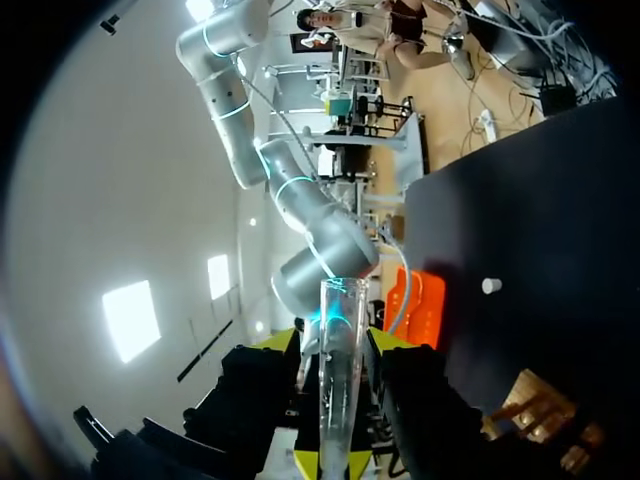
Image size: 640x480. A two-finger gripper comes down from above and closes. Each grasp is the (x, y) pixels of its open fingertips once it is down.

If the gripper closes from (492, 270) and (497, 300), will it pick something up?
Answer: Yes

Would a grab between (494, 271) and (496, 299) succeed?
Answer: Yes

